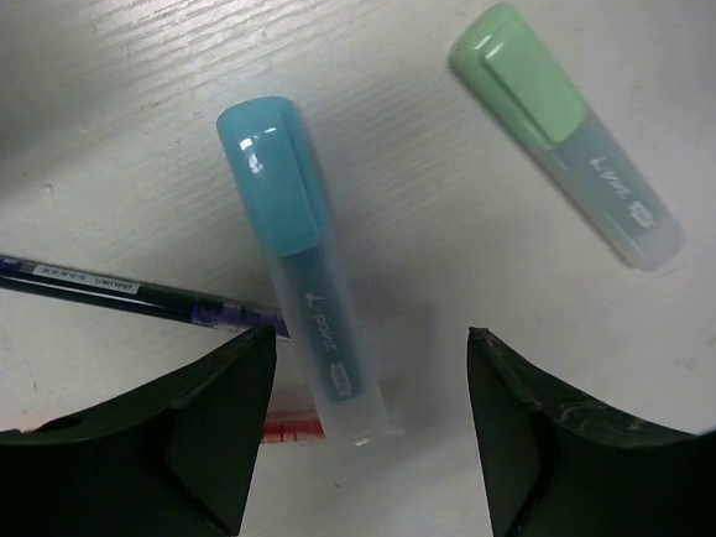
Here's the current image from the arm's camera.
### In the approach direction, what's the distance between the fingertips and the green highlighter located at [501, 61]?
That'd be 0.066 m.

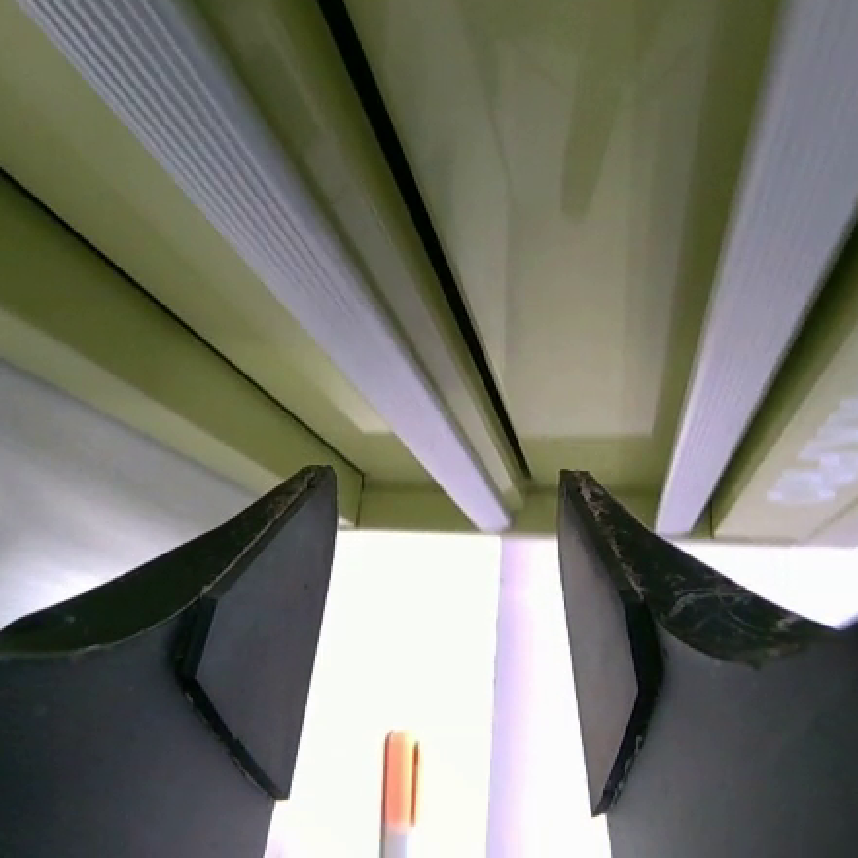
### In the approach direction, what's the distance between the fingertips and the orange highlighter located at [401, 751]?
That'd be 0.025 m.

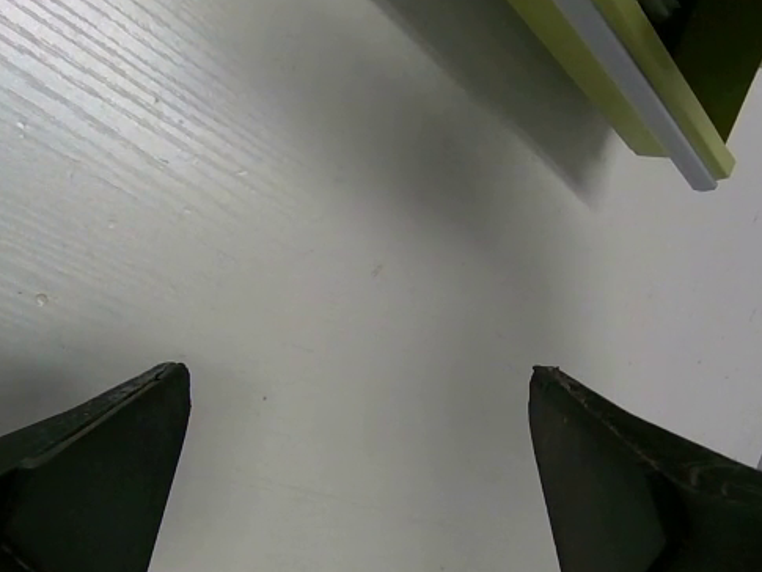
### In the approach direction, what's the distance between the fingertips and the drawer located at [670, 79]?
That'd be 0.169 m.

